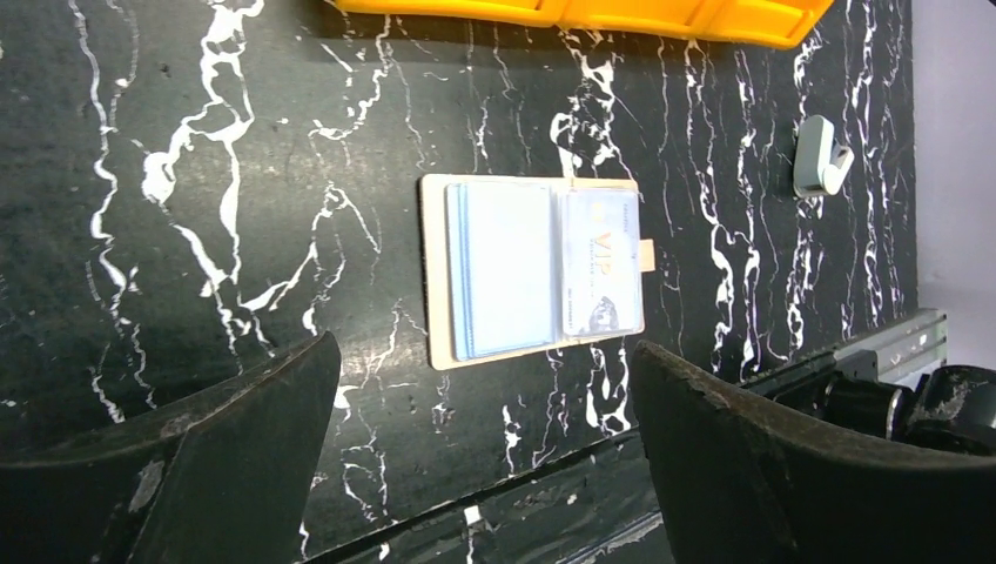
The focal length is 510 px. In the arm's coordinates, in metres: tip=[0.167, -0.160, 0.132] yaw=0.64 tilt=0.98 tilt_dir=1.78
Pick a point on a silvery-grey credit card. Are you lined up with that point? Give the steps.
Silvery-grey credit card: pixel (599, 212)
Where the gripper would land if lowered straight down: (354, 318)
Offset right in the image ≈ 0.152 m
Offset up in the image ≈ 0.062 m
Image right, in the arm's axes = (cos(yaw), sin(yaw)) = (cos(0.64), sin(0.64)) = (0.802, 0.597)
Image up, in the arm's axes = (-sin(yaw), cos(yaw)) = (-0.597, 0.802)
Move = offset right × image right + offset up × image up = 0.152 × (0.802, 0.597) + 0.062 × (-0.597, 0.802) = (0.085, 0.140) m
New position = tip + move = (0.167, -0.160) + (0.085, 0.140) = (0.252, -0.020) m
Length of the move = √(0.085² + 0.140²) = 0.164 m
Lined up (within 0.02 m)? 0.164 ≥ 0.02, so no
